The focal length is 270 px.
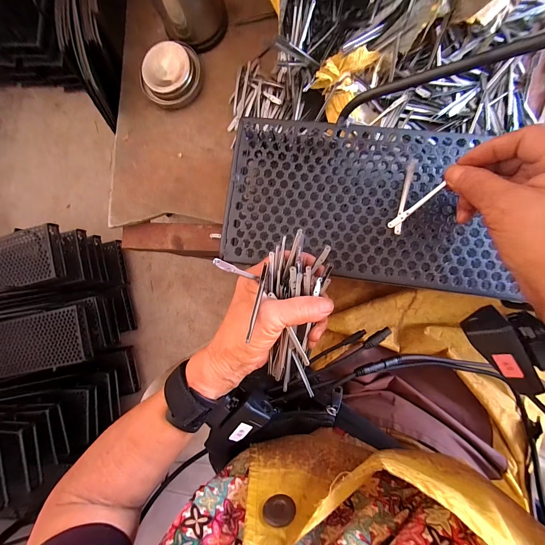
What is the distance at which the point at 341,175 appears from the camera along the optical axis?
0.822ft

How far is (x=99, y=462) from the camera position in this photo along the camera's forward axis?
0.22 meters

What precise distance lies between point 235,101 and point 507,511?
48.4cm

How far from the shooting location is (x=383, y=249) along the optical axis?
0.798 feet

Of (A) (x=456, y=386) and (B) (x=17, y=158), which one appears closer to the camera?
(A) (x=456, y=386)

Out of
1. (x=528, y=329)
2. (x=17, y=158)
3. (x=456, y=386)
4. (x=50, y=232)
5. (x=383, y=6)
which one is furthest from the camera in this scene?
(x=17, y=158)

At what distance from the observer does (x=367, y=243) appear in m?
0.24

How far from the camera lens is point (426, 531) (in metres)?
0.18

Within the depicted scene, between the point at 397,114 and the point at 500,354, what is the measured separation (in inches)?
10.48

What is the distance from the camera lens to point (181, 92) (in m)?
0.34

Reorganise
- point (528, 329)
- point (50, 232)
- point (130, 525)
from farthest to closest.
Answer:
point (50, 232) → point (130, 525) → point (528, 329)

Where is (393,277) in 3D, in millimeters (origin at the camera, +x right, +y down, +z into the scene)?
(110, 4, 244)

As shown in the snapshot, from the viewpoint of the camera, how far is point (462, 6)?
24.8cm

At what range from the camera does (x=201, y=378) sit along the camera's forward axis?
21.8cm

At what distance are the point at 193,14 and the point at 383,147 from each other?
11.20 inches

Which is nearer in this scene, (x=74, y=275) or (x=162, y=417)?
(x=162, y=417)

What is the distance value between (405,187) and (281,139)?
4.87 inches

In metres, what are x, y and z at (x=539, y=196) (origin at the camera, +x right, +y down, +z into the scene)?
(0.154, -0.044, 0.154)

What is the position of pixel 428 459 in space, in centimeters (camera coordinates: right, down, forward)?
(13.8, 16.6, 23.7)

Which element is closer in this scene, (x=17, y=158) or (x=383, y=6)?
(x=383, y=6)

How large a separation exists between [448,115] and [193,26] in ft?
1.05

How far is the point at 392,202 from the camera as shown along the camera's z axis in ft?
0.80

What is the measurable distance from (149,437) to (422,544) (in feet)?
0.70
